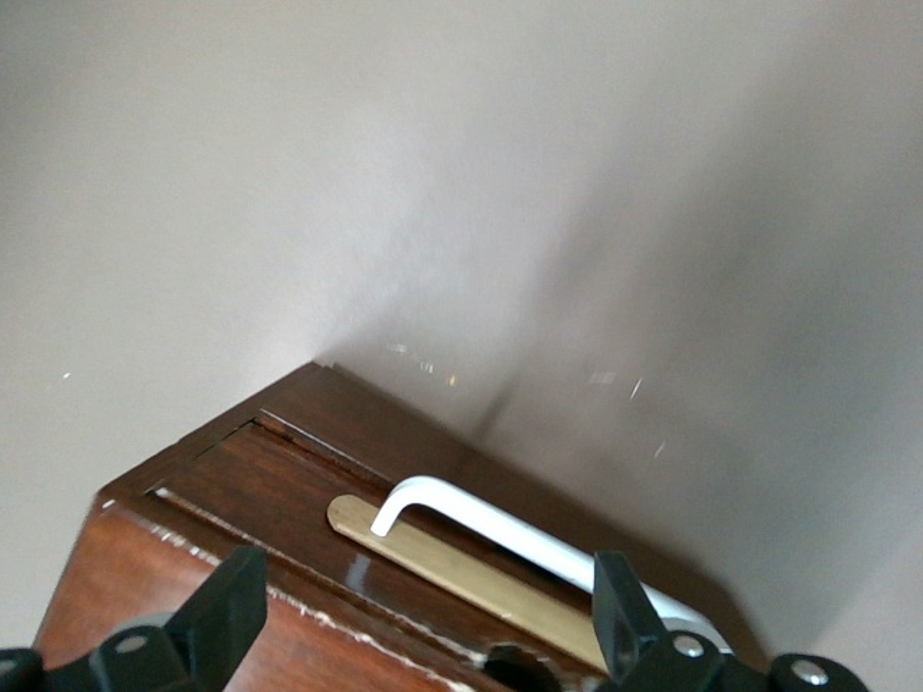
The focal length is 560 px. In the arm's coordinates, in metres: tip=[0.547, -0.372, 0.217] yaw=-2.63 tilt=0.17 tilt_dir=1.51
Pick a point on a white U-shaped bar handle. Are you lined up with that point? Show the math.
White U-shaped bar handle: at (427, 490)
Going straight down, the gripper lands at: (482, 365)
Error right in the image: about -0.014 m
Error up in the image: about -0.014 m
Image right, in the arm's axes = (cos(yaw), sin(yaw)) = (cos(-2.63), sin(-2.63)) = (-0.872, -0.490)
Image up, in the arm's axes = (-sin(yaw), cos(yaw)) = (0.490, -0.872)
Move = error right * image right + error up * image up = -0.014 * (-0.872, -0.490) + (-0.014) * (0.490, -0.872) = (0.005, 0.019) m
New position = tip + move = (0.547, -0.372) + (0.005, 0.019) = (0.552, -0.353) m
Distance to move = sqrt(0.005^2 + 0.019^2) = 0.01965 m
Lined up (within 0.02 m)? 0.01965 < 0.02, so yes
